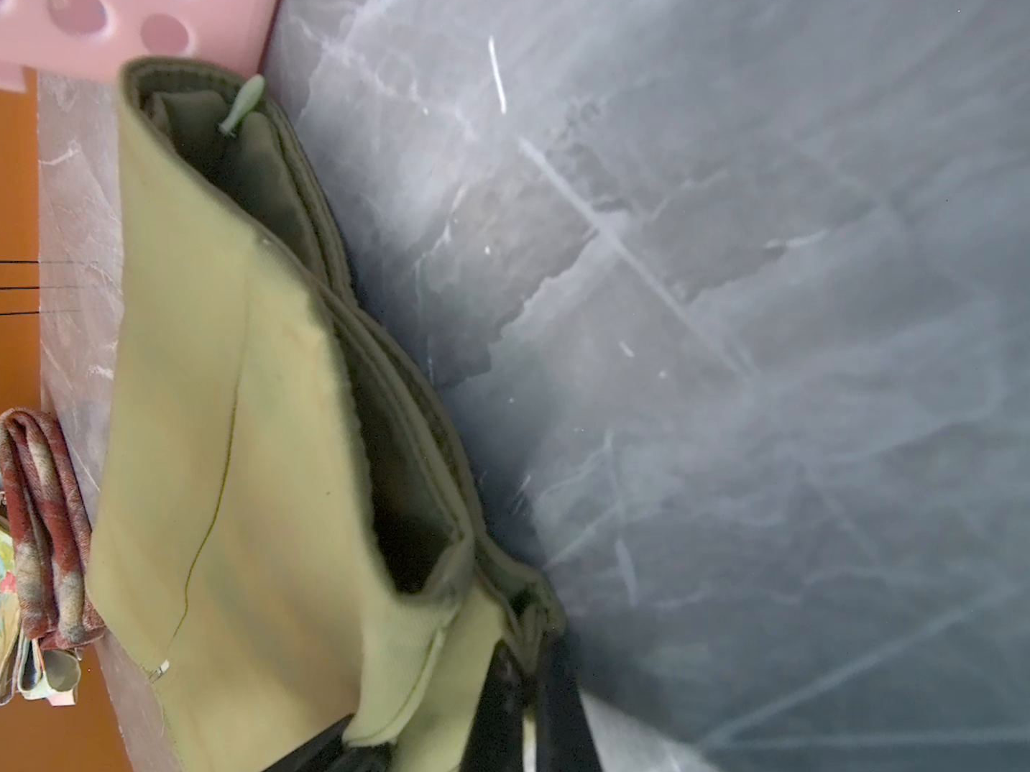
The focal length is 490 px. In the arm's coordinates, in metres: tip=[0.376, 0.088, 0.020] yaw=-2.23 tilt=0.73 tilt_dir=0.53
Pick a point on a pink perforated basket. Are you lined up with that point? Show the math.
Pink perforated basket: pixel (65, 19)
Spot straight below the gripper: (547, 640)
Offset right in the image ≈ -0.091 m
Offset up in the image ≈ 0.117 m
Image right, in the arm's axes = (cos(yaw), sin(yaw)) = (cos(-2.23), sin(-2.23)) = (-0.612, -0.790)
Image up, in the arm's axes = (-sin(yaw), cos(yaw)) = (0.790, -0.612)
Move = offset right × image right + offset up × image up = -0.091 × (-0.612, -0.790) + 0.117 × (0.790, -0.612) = (0.148, 0.000) m
Target = tip + move = (0.376, 0.088) + (0.148, 0.000) = (0.524, 0.088) m
Distance to move = √(0.148² + 0.000²) = 0.148 m
Lined up (within 0.02 m)? 0.148 ≥ 0.02, so no
